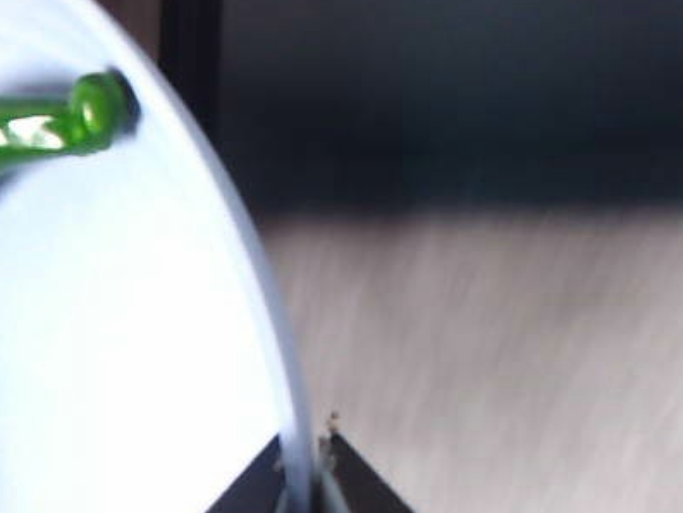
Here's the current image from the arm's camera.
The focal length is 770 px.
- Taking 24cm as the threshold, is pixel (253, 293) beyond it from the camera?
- no
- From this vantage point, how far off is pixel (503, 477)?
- 23.2cm
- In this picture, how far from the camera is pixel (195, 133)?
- 11.4cm
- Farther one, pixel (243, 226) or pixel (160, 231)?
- pixel (160, 231)
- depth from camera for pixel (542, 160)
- 23.1cm
